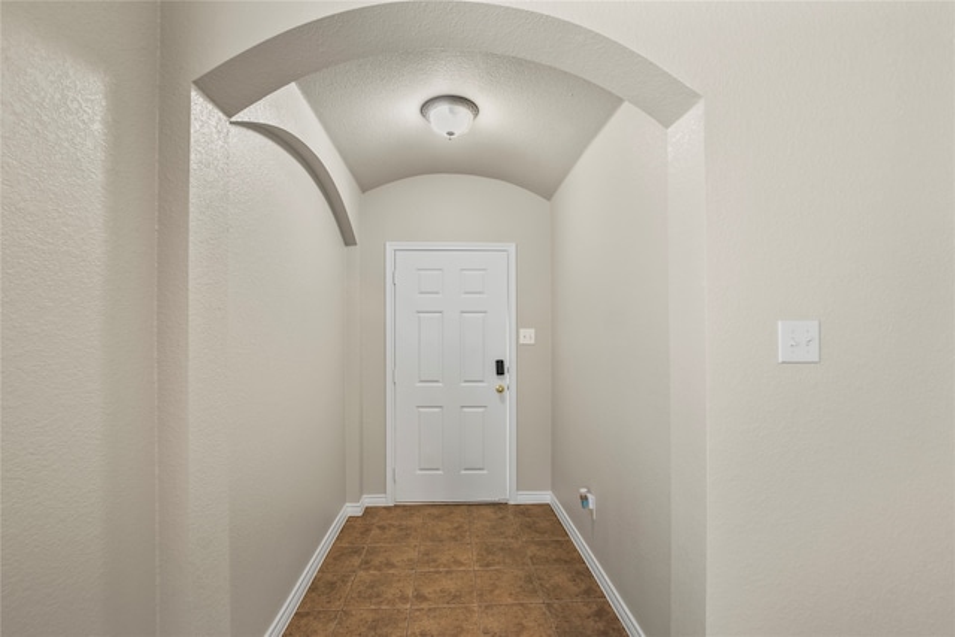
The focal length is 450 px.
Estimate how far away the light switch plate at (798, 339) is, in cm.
121.6
